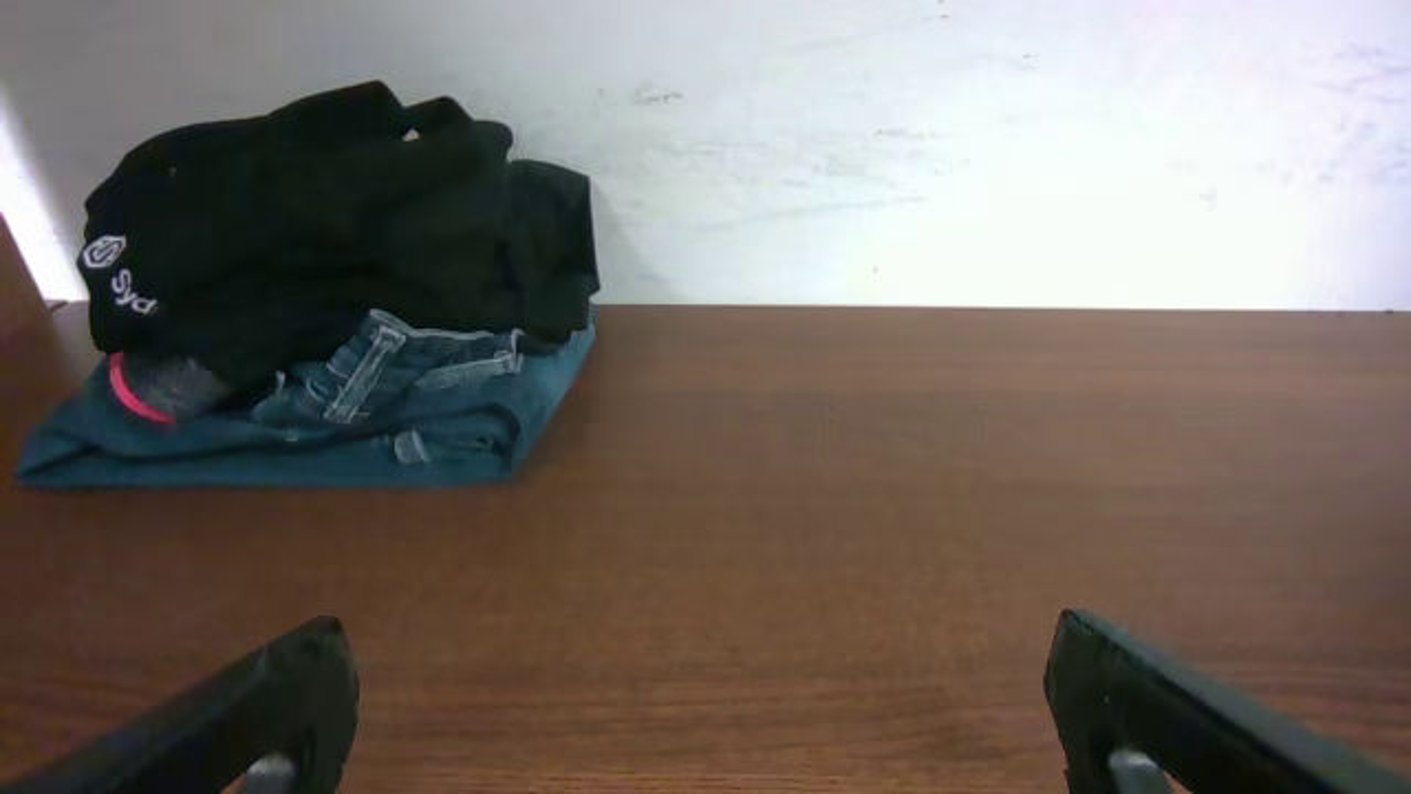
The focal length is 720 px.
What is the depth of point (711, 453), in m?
0.434
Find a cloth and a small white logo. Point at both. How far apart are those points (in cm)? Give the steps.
Cloth: at (292, 219), depth ≈ 36.4 cm
Small white logo: at (104, 250), depth ≈ 35.6 cm
Difference in the image plane ≈ 9.2 cm
Depth difference = 36.4 - 35.6 = 0.8 cm
Distance = √(difference in the image plane² + depth difference²) = √(9.2² + 0.8²) = 9.2 cm
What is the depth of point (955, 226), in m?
0.591
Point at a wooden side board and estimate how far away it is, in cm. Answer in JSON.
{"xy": [737, 609], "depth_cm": 32.6}
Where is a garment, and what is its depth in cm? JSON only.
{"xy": [419, 411], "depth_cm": 39.5}
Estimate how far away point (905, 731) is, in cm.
27.4
